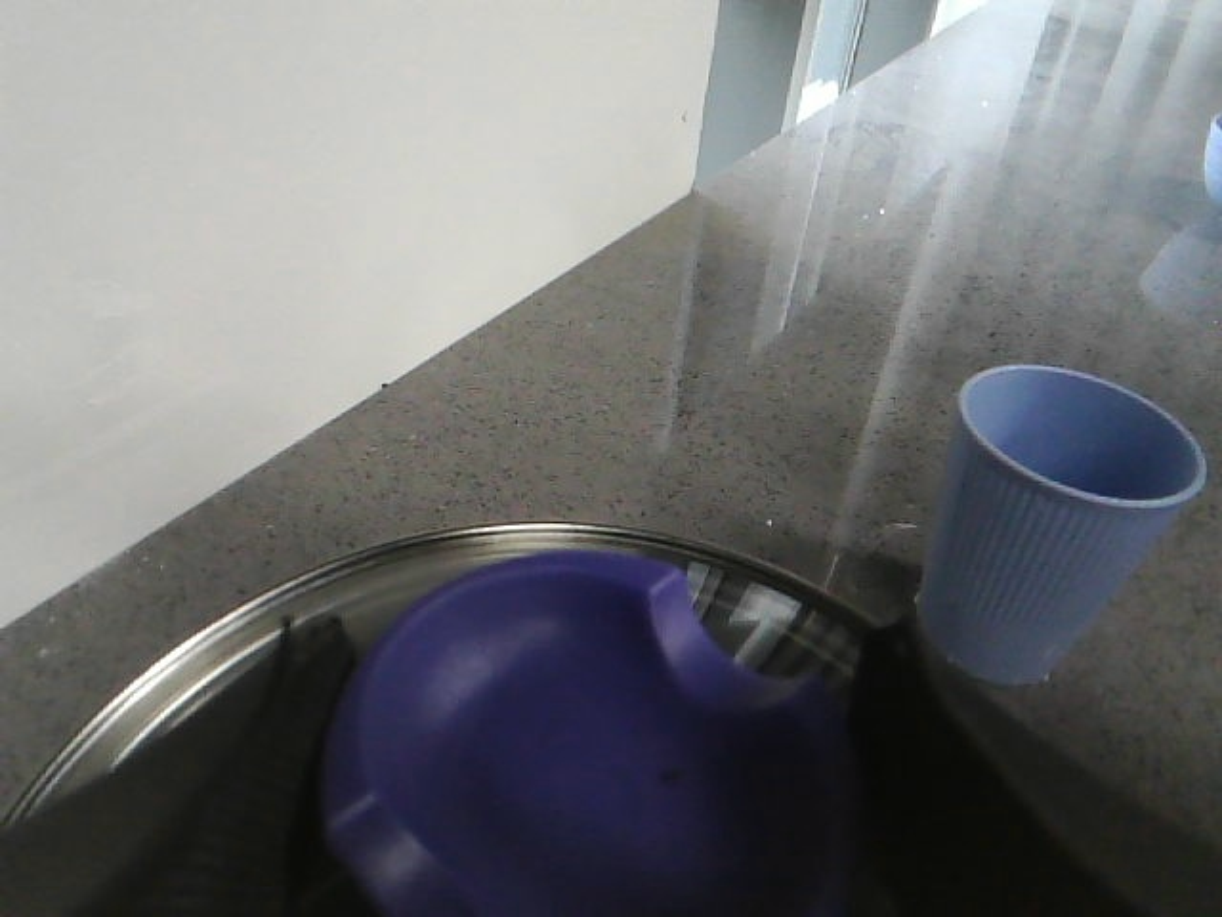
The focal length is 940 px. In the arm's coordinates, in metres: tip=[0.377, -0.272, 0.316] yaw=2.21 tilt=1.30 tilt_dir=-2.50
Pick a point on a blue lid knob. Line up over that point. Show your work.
Blue lid knob: at (583, 744)
Going straight down, the gripper lands at: (607, 708)
Offset right in the image ~ -0.002 m
Offset up in the image ~ -0.005 m
Image right, in the arm's axes = (cos(yaw), sin(yaw)) = (cos(2.21), sin(2.21)) = (-0.597, 0.803)
Image up, in the arm's axes = (-sin(yaw), cos(yaw)) = (-0.803, -0.597)
Move = offset right * image right + offset up * image up = -0.002 * (-0.597, 0.803) + (-0.005) * (-0.803, -0.597) = (0.005, 0.001) m
New position = tip + move = (0.377, -0.272) + (0.005, 0.001) = (0.382, -0.271) m
Distance to move = sqrt(0.005**2 + 0.001**2) = 0.005 m
Already lined up (within 0.02 m)? 0.005 < 0.02, so yes
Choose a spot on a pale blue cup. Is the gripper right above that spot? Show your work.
Pale blue cup: at (1062, 516)
Going straight down, the gripper lands at: (607, 708)
Offset right in the image ~ 0.159 m
Offset up in the image ~ 0.166 m
Image right, in the arm's axes = (cos(yaw), sin(yaw)) = (cos(2.21), sin(2.21)) = (-0.597, 0.803)
Image up, in the arm's axes = (-sin(yaw), cos(yaw)) = (-0.803, -0.597)
Move = offset right * image right + offset up * image up = 0.159 * (-0.597, 0.803) + 0.166 * (-0.803, -0.597) = (-0.228, 0.029) m
New position = tip + move = (0.377, -0.272) + (-0.228, 0.029) = (0.149, -0.243) m
Distance to move = sqrt((-0.228)**2 + 0.029**2) = 0.230 m
Lined up (within 0.02 m)? 0.230 >= 0.02, so no
